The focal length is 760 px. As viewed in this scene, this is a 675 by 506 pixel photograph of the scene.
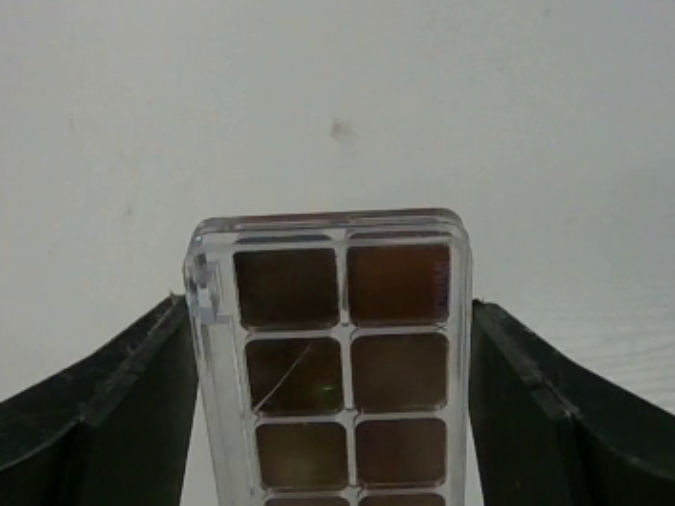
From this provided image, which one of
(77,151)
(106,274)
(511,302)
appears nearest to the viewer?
(511,302)

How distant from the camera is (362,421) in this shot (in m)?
0.161

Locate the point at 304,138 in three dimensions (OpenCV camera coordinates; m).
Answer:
(-0.021, -0.074, 0.482)

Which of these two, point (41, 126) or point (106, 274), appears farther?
point (41, 126)

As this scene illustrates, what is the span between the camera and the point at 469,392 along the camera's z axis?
146 mm

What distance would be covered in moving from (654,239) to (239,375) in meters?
0.253

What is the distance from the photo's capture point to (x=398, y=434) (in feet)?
0.535

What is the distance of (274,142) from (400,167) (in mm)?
103

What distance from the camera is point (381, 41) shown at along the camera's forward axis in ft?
1.529

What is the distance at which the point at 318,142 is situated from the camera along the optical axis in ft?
1.558

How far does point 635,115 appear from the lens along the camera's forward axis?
36.2 cm

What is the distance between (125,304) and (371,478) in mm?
406

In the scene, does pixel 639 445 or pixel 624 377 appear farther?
pixel 624 377

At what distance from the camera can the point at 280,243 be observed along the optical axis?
14.0cm

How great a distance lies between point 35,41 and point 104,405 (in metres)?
0.720

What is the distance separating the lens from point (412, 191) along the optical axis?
426 millimetres

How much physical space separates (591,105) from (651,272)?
0.299 feet

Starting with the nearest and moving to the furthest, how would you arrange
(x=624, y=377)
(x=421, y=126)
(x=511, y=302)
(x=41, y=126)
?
(x=624, y=377)
(x=511, y=302)
(x=421, y=126)
(x=41, y=126)

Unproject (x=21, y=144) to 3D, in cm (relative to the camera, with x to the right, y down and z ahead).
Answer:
(-29.0, -10.0, 68.3)

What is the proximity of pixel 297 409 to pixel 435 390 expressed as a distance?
2.9 cm

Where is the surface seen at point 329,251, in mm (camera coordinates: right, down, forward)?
(-1, 0, 142)

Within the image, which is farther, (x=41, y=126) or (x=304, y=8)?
(x=41, y=126)

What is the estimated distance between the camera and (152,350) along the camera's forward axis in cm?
11.4
